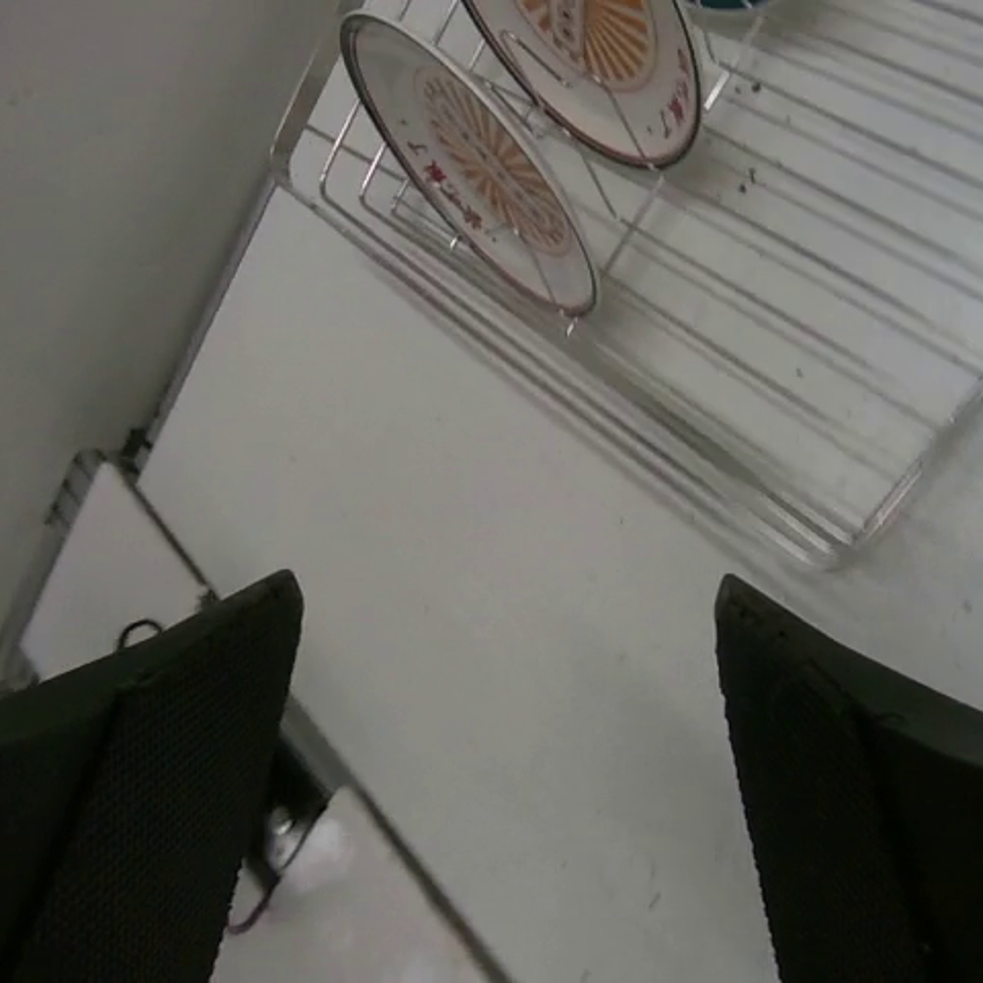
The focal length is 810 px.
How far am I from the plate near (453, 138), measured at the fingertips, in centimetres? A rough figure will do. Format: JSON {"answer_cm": 33}
